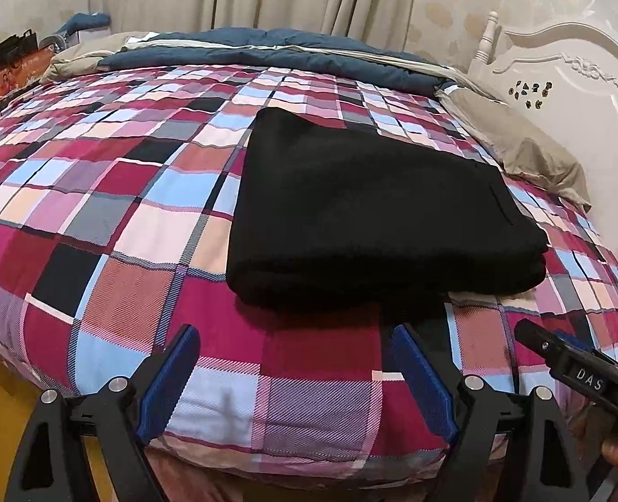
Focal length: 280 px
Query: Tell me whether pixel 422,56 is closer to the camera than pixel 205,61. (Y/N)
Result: N
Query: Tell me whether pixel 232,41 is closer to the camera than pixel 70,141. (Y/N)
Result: N
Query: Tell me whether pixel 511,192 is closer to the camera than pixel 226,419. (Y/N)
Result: N
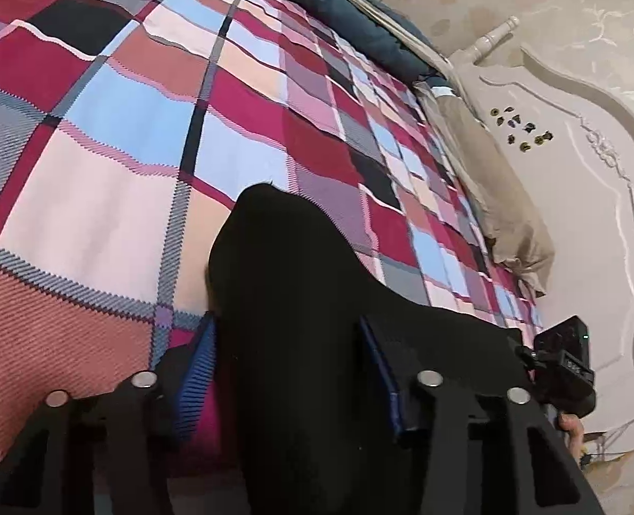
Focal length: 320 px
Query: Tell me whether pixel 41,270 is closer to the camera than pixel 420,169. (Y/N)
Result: Y
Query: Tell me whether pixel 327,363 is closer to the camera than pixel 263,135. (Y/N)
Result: Y
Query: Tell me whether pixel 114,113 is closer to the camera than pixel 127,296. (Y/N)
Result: N
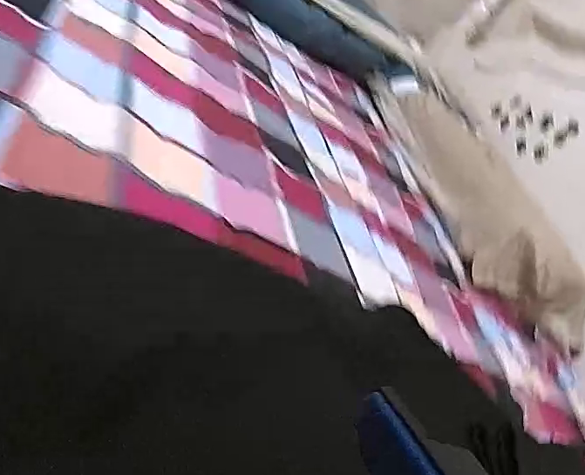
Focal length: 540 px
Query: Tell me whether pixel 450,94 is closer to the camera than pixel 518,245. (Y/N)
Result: N
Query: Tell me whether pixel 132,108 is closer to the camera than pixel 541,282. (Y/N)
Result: Y
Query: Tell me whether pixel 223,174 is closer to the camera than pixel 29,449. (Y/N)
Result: N
